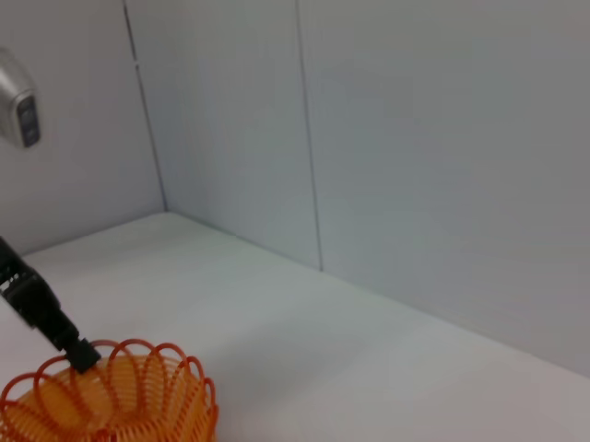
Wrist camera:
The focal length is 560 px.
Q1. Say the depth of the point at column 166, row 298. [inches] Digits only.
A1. 24.6

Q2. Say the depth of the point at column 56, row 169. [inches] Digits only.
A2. 31.5

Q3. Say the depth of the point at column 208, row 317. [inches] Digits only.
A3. 22.6

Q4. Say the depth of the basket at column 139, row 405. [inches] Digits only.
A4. 15.9

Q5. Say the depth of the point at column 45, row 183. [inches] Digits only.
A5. 31.3

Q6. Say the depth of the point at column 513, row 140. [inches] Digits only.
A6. 15.7

